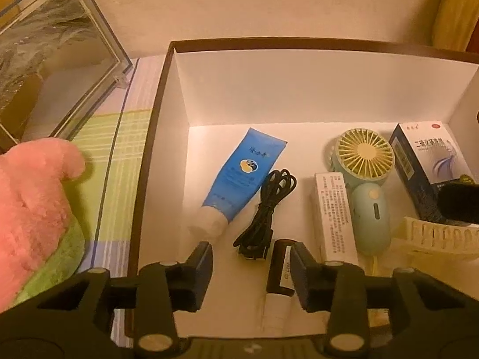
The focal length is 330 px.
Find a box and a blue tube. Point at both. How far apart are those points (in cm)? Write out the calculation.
Box: pixel (430, 159), depth ~ 29.2 cm
Blue tube: pixel (244, 171), depth ~ 32.1 cm
Offset in the image plane ~ 18.5 cm
Depth offset = 32.1 - 29.2 = 2.9 cm
Total distance = sqrt(offset in the image plane**2 + depth offset**2) = sqrt(18.5**2 + 2.9**2) = 18.7 cm
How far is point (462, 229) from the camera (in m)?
0.246
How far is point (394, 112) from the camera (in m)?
0.357
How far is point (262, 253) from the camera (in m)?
0.275
